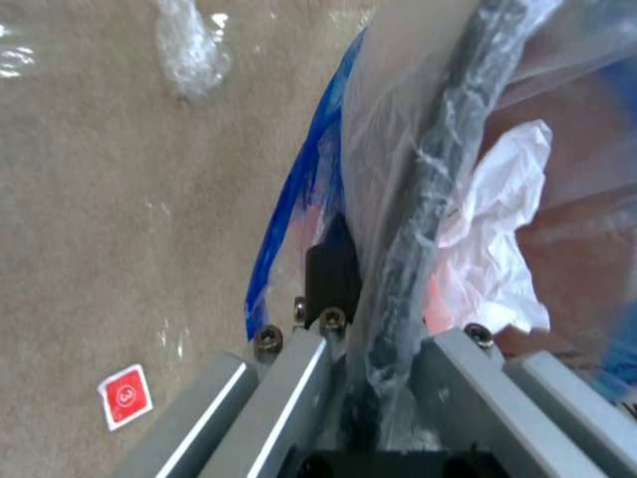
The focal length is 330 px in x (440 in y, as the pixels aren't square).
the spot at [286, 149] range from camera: 49.9 centimetres.
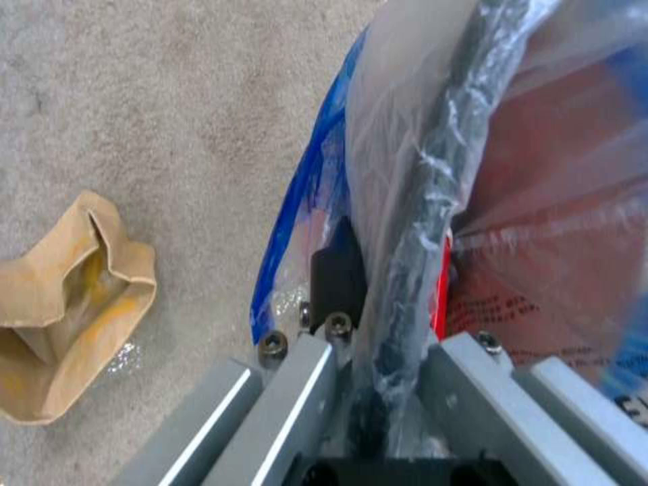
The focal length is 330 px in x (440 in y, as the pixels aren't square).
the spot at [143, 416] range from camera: 39.0 centimetres.
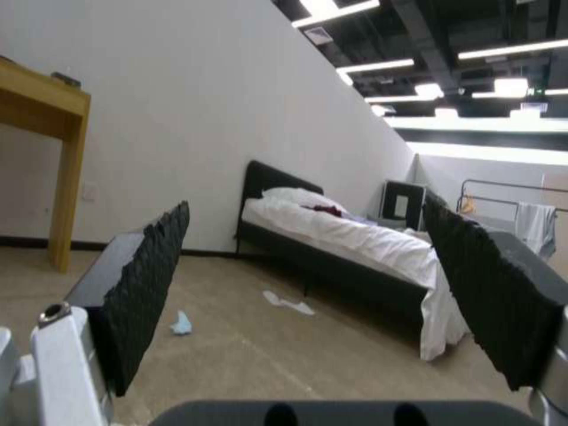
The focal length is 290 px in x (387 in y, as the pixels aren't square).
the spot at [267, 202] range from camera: 298.1 centimetres.
